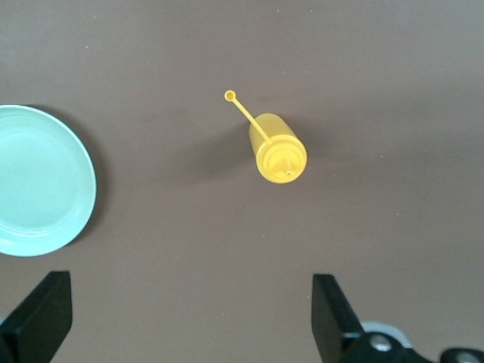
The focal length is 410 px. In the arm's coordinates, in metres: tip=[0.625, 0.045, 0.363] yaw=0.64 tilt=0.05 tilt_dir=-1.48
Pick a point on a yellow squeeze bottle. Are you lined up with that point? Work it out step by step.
Yellow squeeze bottle: at (279, 152)
Spot straight below the gripper: (218, 135)
Error right in the picture ≈ 0.060 m
Error up in the picture ≈ 0.008 m, after correcting for the viewing angle (in raw pixels, the point is below the landing spot)
Picture right, in the arm's axes = (cos(yaw), sin(yaw)) = (cos(0.64), sin(0.64)) = (0.802, 0.597)
Picture up, in the arm's axes = (-sin(yaw), cos(yaw)) = (-0.597, 0.802)
Move = error right · picture right + error up · picture up = 0.060 · (0.802, 0.597) + 0.008 · (-0.597, 0.802) = (0.043, 0.042) m
Target = tip + move = (0.625, 0.045) + (0.043, 0.042) = (0.668, 0.087) m
Length of the move = √(0.043² + 0.042²) = 0.060 m
Lined up (within 0.02 m)? 0.060 ≥ 0.02, so no
